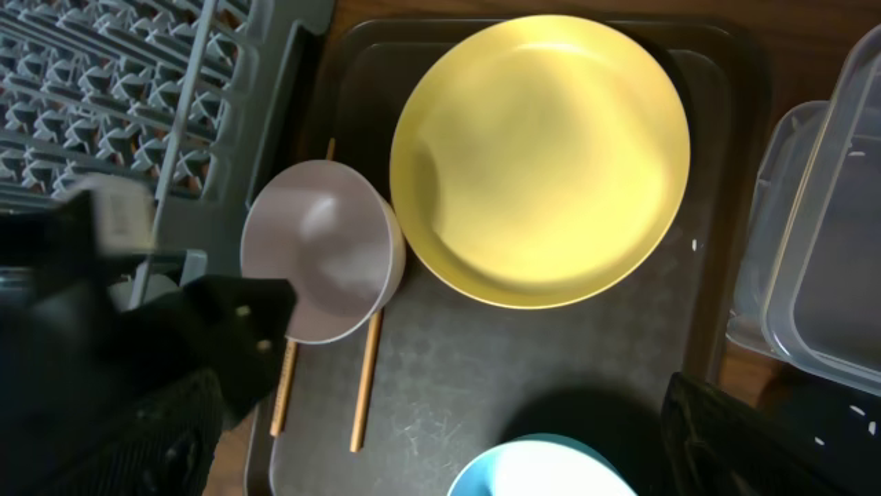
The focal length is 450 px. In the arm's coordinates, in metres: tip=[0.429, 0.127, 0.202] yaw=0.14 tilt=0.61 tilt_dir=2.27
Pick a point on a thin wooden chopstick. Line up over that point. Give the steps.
Thin wooden chopstick: at (372, 345)
Spot straight below the gripper: (549, 325)
Gap right in the picture ≈ -0.128 m
Gap up in the picture ≈ -0.019 m
Picture right, in the arm's axes = (cos(yaw), sin(yaw)) = (cos(0.14), sin(0.14)) = (0.990, 0.140)
Picture up, in the arm's axes = (-sin(yaw), cos(yaw)) = (-0.140, 0.990)
Move = gap right × picture right + gap up × picture up = -0.128 × (0.990, 0.140) + (-0.019) × (-0.140, 0.990) = (-0.124, -0.037) m
Target = tip + move = (0.429, 0.127) + (-0.124, -0.037) = (0.305, 0.090) m
Distance to move = √((-0.124)² + (-0.037)²) = 0.129 m
Lined up before the move (within 0.02 m)? 0.129 ≥ 0.02, so no
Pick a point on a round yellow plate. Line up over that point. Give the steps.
Round yellow plate: at (540, 149)
Spot straight below the gripper: (549, 325)
Gap right in the picture ≈ -0.004 m
Gap up in the picture ≈ 0.115 m
Picture right, in the arm's axes = (cos(yaw), sin(yaw)) = (cos(0.14), sin(0.14)) = (0.990, 0.140)
Picture up, in the arm's axes = (-sin(yaw), cos(yaw)) = (-0.140, 0.990)
Move = gap right × picture right + gap up × picture up = -0.004 × (0.990, 0.140) + 0.115 × (-0.140, 0.990) = (-0.020, 0.113) m
Target = tip + move = (0.429, 0.127) + (-0.020, 0.113) = (0.409, 0.240) m
Distance to move = √((-0.020)² + 0.113²) = 0.115 m
Lined up before the move (within 0.02 m)? 0.115 ≥ 0.02, so no
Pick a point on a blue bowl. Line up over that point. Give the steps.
Blue bowl: at (543, 463)
Spot straight below the gripper: (549, 325)
Gap right in the picture ≈ -0.003 m
Gap up in the picture ≈ -0.083 m
Picture right, in the arm's axes = (cos(yaw), sin(yaw)) = (cos(0.14), sin(0.14)) = (0.990, 0.140)
Picture up, in the arm's axes = (-sin(yaw), cos(yaw)) = (-0.140, 0.990)
Move = gap right × picture right + gap up × picture up = -0.003 × (0.990, 0.140) + (-0.083) × (-0.140, 0.990) = (0.009, -0.083) m
Target = tip + move = (0.429, 0.127) + (0.009, -0.083) = (0.438, 0.044) m
Distance to move = √(0.009² + (-0.083)²) = 0.083 m
Lined up before the move (within 0.02 m)? 0.083 ≥ 0.02, so no
